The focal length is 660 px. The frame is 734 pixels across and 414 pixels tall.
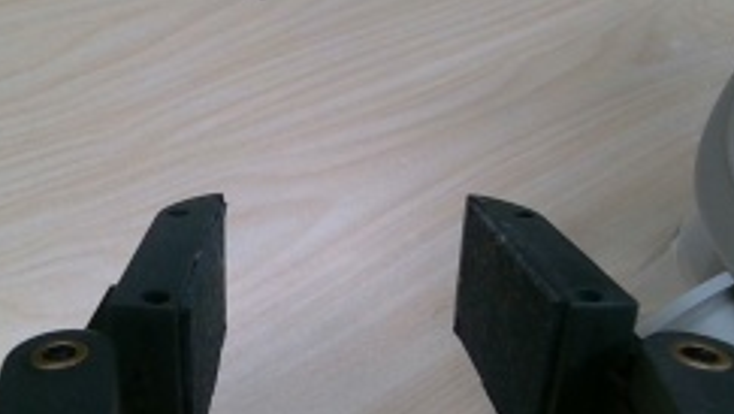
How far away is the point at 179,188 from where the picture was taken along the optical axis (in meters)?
0.241

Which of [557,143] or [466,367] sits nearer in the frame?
[466,367]

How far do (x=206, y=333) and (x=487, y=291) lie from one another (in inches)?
1.77

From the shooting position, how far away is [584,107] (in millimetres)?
324

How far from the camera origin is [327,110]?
28.6 centimetres

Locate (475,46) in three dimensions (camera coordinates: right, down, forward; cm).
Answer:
(5.3, -7.9, 33.8)

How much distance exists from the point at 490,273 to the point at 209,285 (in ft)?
0.144

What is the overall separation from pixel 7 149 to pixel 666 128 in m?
0.290

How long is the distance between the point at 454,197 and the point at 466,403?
8.8 cm

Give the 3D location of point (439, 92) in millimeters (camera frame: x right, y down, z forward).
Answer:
(32, -52, 309)

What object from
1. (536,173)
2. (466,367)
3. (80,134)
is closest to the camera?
(466,367)

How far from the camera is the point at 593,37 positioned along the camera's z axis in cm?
36.5

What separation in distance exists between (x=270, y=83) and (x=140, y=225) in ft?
0.311

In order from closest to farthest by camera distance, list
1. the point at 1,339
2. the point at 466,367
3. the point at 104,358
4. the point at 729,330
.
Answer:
the point at 104,358, the point at 729,330, the point at 1,339, the point at 466,367

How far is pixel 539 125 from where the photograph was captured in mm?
308

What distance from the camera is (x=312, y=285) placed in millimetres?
227

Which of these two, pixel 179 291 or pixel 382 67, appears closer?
pixel 179 291

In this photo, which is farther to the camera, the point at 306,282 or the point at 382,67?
the point at 382,67

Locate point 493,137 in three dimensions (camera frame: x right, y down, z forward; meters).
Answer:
(0.054, -0.030, 0.297)

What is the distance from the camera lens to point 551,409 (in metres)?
0.086

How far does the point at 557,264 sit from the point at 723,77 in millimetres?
325

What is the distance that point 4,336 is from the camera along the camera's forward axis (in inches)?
7.46

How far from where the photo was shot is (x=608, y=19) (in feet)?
1.247
